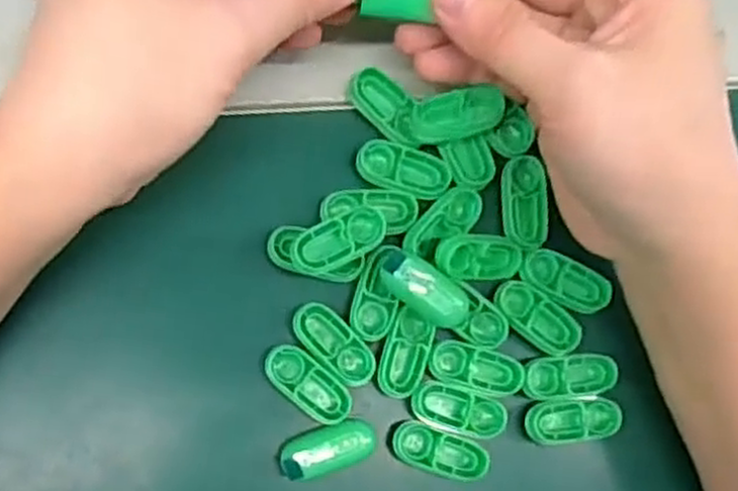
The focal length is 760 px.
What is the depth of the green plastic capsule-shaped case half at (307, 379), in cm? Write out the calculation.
Edge pixels: (268, 351), (347, 418)
Physical size ≈ 3.6 cm
Size in pixels = sqrt((347 - 268)^2 + (418 - 351)^2) = 104 px
Distance = focal length * physical size / size in pixels = 760 * 3.6 / 104 = 26.3 cm
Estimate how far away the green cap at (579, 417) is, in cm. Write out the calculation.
Edge pixels: (523, 425), (622, 414)
Physical size ≈ 3.6 cm
Size in pixels = sqrt((622 - 523)^2 + (425 - 414)^2) = 100 px
Distance = focal length * physical size / size in pixels = 760 * 3.6 / 100 = 27.4 cm
